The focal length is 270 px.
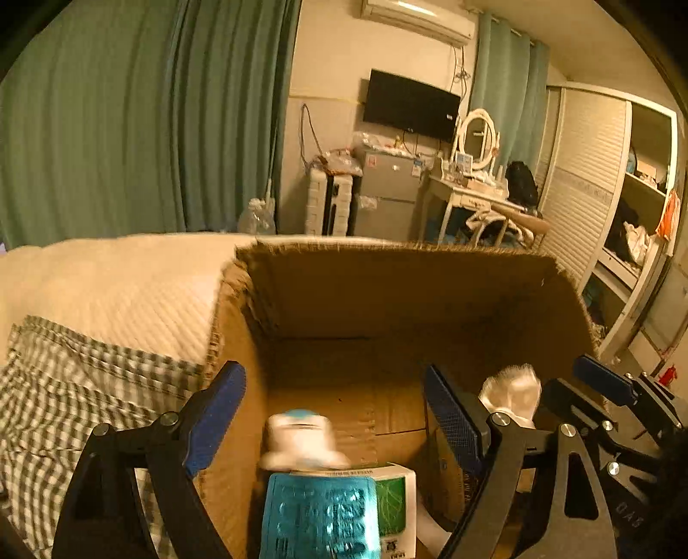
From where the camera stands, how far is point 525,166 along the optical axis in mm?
1602

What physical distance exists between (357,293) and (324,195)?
4.605 ft

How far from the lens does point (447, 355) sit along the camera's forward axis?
0.860 feet

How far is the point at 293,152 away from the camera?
1679 mm

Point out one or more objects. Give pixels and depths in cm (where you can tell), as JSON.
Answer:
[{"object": "white quilt", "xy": [121, 293], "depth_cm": 28.3}, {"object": "blue blister pack", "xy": [318, 516], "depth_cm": 11.6}, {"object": "blue star", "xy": [301, 443], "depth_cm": 17.2}, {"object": "checked cloth", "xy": [65, 409]}, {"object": "cardboard box", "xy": [387, 293], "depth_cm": 20.3}]

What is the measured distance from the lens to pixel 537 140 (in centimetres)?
148.9

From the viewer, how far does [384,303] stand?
0.217 m

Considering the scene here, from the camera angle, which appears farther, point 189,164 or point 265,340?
point 189,164

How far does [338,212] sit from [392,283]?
144.3 centimetres

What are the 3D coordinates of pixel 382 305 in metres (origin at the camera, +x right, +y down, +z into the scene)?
(0.041, 0.011, 0.219)

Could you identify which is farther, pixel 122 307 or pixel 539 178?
pixel 539 178

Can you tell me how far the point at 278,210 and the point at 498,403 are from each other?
78.34 inches

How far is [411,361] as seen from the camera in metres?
0.259

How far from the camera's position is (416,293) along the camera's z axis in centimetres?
20.7

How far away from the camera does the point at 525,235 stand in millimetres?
1238

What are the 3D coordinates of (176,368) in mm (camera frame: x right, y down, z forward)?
(-146, 70, 208)

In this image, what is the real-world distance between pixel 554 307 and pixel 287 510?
0.261 meters

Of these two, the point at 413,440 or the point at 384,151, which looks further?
the point at 384,151
